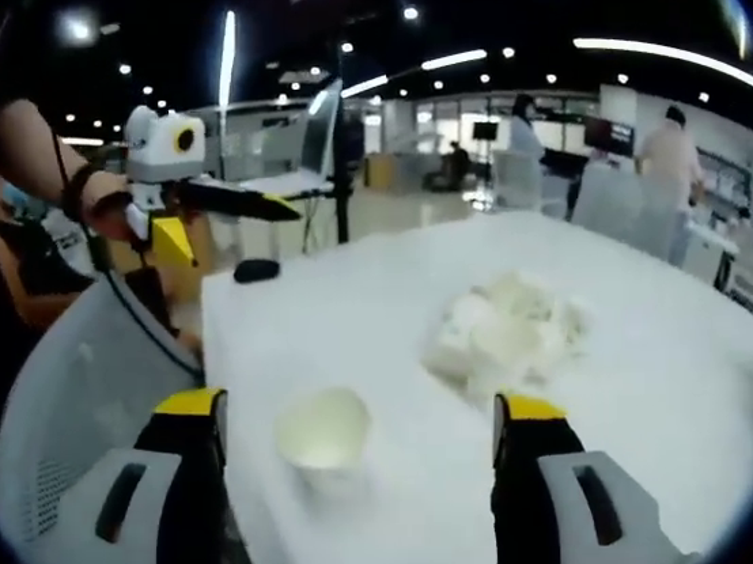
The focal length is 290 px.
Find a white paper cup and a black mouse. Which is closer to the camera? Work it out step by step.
White paper cup: at (322, 430), depth ≈ 15.7 cm
Black mouse: at (250, 271), depth ≈ 54.2 cm
Comparison: 15.7 < 54.2
Closer: white paper cup
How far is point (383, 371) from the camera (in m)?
0.317
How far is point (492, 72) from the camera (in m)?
4.241
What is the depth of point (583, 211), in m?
0.827
